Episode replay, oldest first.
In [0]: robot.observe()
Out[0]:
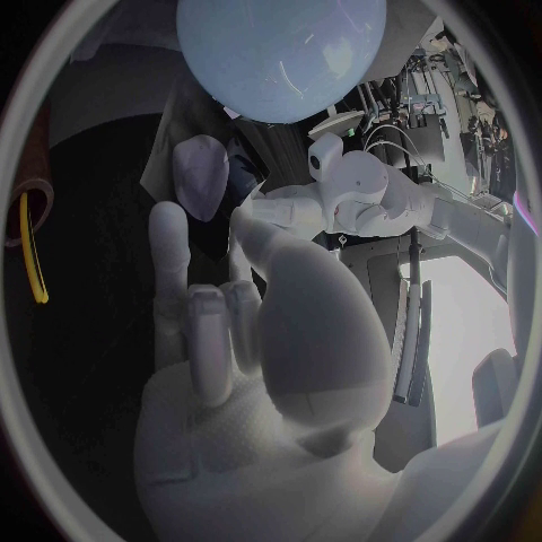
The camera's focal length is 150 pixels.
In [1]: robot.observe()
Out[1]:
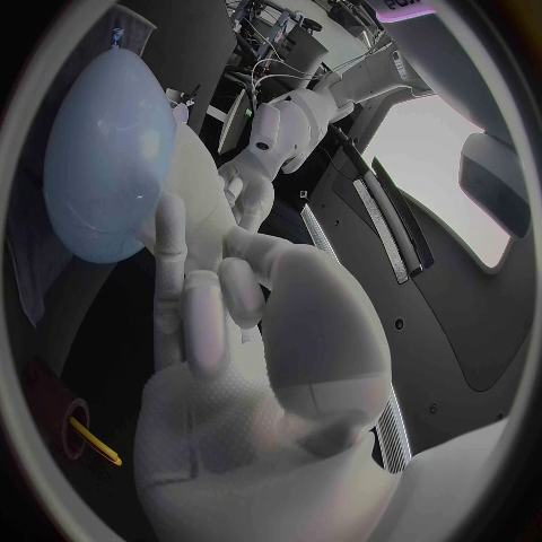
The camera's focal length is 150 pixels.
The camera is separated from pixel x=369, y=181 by 46.1 cm.
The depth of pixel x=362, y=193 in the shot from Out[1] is 48.2 cm.
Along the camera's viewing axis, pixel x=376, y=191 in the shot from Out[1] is 44.2 cm out.
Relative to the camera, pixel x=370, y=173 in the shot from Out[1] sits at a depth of 45.5 cm.
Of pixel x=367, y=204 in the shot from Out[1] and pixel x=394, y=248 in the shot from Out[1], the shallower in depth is pixel x=394, y=248 in the shot from Out[1].
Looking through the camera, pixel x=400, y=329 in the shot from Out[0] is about 39.7 cm away.
